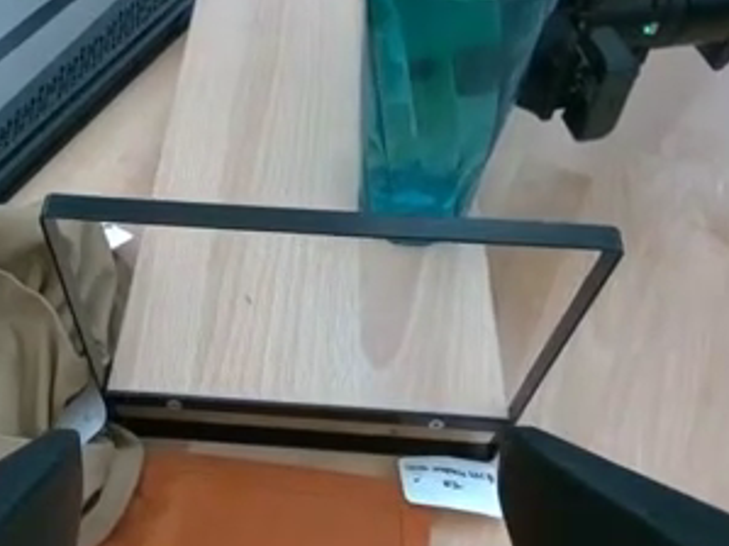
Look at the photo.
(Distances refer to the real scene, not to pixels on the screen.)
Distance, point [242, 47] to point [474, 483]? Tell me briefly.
Roughly 35.2 cm in a straight line.
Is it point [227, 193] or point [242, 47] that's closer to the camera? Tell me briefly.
Should be point [227, 193].
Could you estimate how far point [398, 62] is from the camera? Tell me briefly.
That's 36.6 cm.
